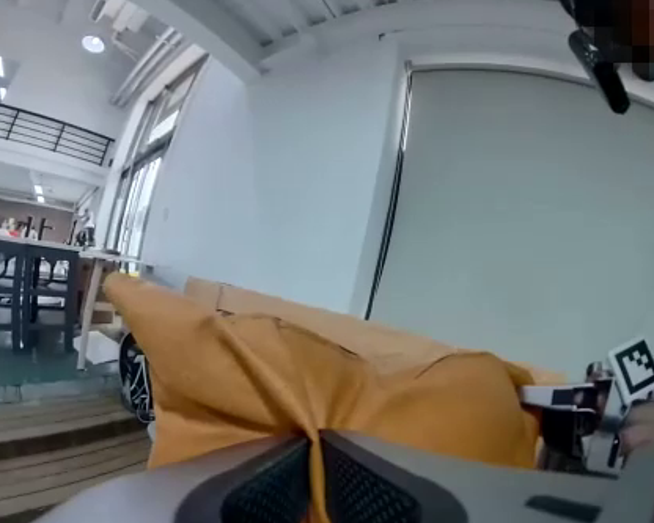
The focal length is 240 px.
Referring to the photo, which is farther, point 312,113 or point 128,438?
point 312,113

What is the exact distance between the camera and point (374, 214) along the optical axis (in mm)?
1105

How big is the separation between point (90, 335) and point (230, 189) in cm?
185.4

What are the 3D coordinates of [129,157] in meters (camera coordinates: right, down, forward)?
(-4.276, -2.534, 4.252)

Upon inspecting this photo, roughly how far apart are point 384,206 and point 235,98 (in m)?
1.682

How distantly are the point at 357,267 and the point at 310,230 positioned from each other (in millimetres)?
316

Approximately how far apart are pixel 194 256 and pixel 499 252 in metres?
1.873

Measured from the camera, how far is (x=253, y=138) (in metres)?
1.554

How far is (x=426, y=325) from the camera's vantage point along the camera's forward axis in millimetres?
1060

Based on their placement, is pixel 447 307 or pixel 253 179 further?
pixel 253 179

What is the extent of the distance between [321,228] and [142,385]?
1279 millimetres

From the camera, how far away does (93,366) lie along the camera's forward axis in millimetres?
1049

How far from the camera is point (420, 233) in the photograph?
116.7 cm

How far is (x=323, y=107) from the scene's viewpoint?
1.314 meters

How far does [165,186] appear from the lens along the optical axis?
214.8 centimetres

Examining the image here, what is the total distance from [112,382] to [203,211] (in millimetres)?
1359

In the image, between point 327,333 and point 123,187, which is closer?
point 327,333

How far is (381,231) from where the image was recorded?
1.209m

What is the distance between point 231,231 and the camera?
1455mm

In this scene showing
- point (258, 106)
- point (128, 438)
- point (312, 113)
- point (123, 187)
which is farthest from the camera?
point (123, 187)

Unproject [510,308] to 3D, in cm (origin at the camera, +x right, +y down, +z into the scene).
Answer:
(81.9, 17.5, 90.7)

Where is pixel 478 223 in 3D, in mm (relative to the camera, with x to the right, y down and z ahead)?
(712, -199, 1045)

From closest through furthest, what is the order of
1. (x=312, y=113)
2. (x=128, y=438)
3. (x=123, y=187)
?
(x=128, y=438), (x=312, y=113), (x=123, y=187)
